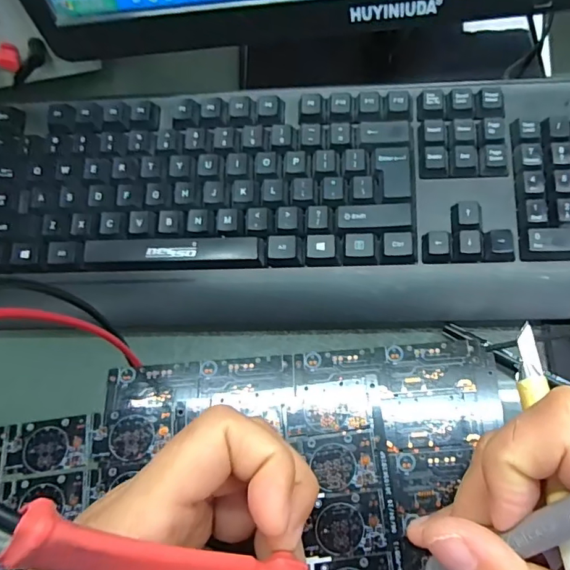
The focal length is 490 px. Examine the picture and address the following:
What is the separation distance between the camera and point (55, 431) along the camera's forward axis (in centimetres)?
22.4

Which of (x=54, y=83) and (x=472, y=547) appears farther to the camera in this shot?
(x=54, y=83)

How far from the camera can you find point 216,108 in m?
0.353

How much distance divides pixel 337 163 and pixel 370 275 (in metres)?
0.077

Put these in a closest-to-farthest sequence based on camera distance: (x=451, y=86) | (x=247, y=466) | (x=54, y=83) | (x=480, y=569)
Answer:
(x=480, y=569) < (x=247, y=466) < (x=451, y=86) < (x=54, y=83)

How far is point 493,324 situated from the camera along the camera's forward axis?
0.968 feet

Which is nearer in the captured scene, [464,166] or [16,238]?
[464,166]

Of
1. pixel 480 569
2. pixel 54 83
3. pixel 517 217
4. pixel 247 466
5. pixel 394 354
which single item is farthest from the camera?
pixel 54 83

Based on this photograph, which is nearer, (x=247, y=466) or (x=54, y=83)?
(x=247, y=466)

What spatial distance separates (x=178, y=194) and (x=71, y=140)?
0.087 metres

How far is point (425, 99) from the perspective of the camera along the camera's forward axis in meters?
0.325

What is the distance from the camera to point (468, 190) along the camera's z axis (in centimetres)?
30.9

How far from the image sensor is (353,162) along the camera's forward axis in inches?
12.65

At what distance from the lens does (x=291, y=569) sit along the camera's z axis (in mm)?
144

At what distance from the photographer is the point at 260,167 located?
334 mm

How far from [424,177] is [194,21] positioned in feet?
0.679

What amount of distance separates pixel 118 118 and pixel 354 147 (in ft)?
0.527

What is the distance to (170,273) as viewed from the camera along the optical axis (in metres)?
0.326

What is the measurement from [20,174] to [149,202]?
9.2cm

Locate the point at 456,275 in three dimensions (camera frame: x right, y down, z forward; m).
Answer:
(0.109, -0.006, 0.297)

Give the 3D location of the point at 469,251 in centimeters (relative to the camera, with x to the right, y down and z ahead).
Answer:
(11.4, -2.0, 29.0)

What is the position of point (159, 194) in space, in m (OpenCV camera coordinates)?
(-0.077, -0.056, 0.341)

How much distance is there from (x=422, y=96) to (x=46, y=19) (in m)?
0.238
